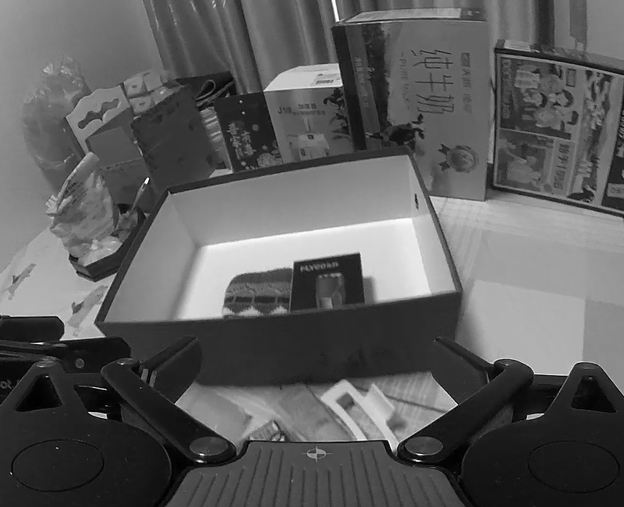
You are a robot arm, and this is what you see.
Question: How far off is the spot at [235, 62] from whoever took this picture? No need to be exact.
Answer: 1460 millimeters

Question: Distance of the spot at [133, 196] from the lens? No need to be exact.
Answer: 1205 millimeters

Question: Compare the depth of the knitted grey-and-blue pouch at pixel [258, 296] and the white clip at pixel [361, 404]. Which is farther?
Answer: the knitted grey-and-blue pouch

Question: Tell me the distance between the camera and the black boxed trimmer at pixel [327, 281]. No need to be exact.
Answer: 394 millimeters

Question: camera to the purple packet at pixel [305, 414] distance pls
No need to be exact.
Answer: 315 millimeters

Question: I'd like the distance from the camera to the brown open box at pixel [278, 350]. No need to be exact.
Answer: 313 millimeters

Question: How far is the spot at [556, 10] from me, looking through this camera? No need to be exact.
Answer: 790 millimeters

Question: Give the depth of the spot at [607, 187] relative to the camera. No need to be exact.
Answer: 402 millimeters

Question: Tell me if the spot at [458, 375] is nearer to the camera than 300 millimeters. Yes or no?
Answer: yes

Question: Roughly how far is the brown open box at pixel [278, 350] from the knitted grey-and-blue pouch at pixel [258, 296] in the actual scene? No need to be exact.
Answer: 118 millimeters

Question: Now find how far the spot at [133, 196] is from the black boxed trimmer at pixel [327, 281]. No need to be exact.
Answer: 1073 millimeters

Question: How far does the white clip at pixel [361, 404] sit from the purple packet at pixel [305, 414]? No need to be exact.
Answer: 53 millimeters

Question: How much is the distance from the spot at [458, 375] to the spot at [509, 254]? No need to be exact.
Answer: 379 millimeters

